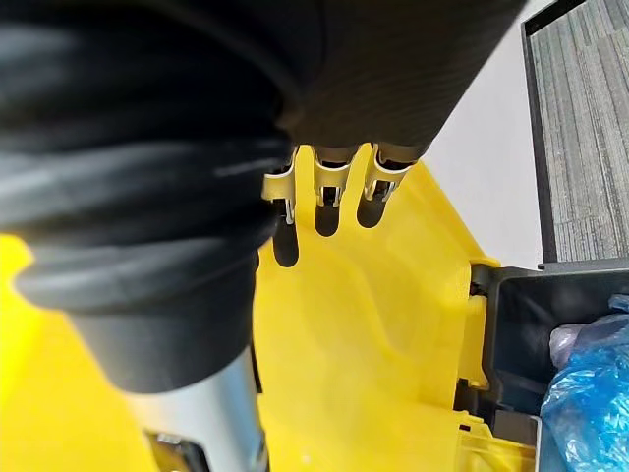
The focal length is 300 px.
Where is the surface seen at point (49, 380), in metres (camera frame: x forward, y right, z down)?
(0.138, -0.120, 0.062)

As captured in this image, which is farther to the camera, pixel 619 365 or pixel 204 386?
pixel 619 365

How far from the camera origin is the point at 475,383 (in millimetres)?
288

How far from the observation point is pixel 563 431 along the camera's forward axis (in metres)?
0.258

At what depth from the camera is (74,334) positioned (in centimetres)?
14.6

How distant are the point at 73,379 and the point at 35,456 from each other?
3.4cm

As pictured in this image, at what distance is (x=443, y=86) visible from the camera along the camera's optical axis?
0.064 m

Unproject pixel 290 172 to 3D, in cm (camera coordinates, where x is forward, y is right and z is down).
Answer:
(12.7, -0.7, -3.3)

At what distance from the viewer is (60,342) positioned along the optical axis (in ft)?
0.466

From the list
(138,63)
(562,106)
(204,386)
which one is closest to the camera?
(138,63)

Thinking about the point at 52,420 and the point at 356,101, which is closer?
the point at 356,101

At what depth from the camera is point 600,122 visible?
69.9 centimetres

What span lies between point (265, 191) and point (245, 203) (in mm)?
71

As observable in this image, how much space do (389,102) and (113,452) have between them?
19.1 cm

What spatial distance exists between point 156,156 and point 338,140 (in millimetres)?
46

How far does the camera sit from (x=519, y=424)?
277mm

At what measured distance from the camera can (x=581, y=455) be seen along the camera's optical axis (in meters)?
0.244

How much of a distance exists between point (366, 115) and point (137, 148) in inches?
1.92

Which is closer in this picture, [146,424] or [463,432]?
[146,424]

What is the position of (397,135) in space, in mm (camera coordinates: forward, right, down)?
(78, 24, -30)

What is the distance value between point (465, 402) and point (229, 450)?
0.290 m

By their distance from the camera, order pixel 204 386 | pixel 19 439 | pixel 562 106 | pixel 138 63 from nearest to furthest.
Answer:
pixel 138 63, pixel 204 386, pixel 19 439, pixel 562 106

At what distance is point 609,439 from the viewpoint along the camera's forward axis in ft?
0.764
